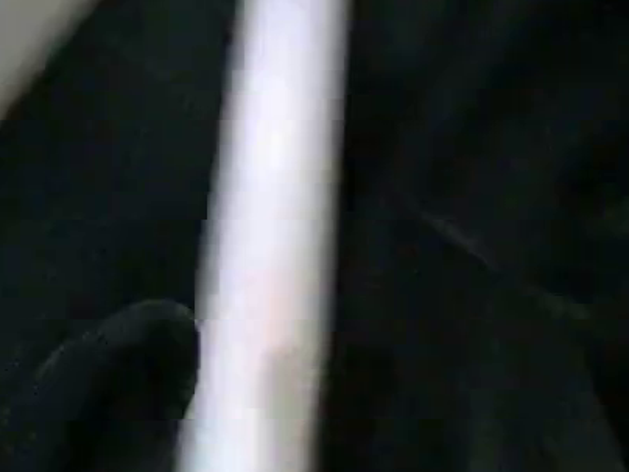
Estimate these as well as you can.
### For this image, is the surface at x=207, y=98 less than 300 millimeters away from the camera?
yes

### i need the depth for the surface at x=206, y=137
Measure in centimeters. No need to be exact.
24

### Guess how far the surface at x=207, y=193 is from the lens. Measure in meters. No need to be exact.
0.22

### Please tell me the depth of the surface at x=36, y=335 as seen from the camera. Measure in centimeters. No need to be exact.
18

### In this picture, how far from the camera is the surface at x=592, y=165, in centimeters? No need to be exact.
24

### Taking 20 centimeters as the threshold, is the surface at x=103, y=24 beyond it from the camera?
yes

